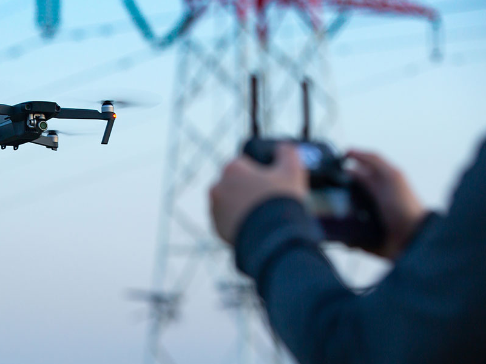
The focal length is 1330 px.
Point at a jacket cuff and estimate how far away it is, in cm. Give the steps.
Location: (273, 233)
Endpoints: (235, 258), (306, 210)
Apparent size = sqrt((306 - 235)**2 + (258 - 210)**2) = 86 px
True size ~ 10.7 cm
Distance from the camera = focal length * true size / apparent size = 1330 * 10.7 / 86 = 165.5 cm
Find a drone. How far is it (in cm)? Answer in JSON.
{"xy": [21, 122], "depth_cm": 198.6}
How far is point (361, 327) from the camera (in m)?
1.552
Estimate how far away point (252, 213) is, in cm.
170.5
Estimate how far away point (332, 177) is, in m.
1.836
